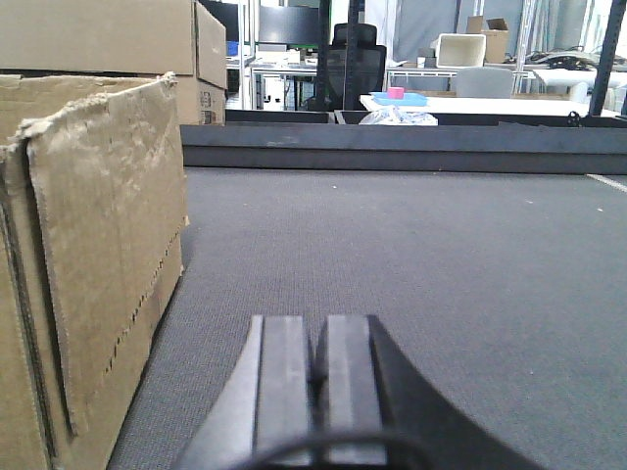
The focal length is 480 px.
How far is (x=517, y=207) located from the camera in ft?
2.484

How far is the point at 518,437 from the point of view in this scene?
1.021ft

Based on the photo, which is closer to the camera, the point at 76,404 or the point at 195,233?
the point at 76,404

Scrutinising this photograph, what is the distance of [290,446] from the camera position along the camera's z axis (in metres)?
0.073

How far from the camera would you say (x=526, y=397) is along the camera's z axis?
0.347 metres

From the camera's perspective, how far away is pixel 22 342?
0.622 ft

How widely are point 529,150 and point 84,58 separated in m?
0.854

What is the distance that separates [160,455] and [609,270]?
0.498 m

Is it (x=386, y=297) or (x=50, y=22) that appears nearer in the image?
(x=386, y=297)

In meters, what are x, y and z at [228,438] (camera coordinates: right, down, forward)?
(-0.013, 0.033, 0.074)

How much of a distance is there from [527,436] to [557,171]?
30.56 inches

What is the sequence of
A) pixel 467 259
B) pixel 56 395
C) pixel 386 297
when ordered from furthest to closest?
1. pixel 467 259
2. pixel 386 297
3. pixel 56 395

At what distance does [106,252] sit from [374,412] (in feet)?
0.735

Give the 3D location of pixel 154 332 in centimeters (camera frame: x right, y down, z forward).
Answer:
(-13.5, 9.5, 41.1)

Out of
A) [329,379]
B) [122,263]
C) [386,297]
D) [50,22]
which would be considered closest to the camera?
[329,379]

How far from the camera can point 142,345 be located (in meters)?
0.349

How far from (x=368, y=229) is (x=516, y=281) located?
204 mm

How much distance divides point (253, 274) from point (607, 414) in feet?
1.087

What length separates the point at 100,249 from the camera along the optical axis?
0.838 ft

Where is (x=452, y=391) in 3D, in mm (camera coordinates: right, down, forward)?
(99, 123, 351)

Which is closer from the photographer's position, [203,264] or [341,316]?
[341,316]

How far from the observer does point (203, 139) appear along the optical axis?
0.922 meters

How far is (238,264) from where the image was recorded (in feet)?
1.774
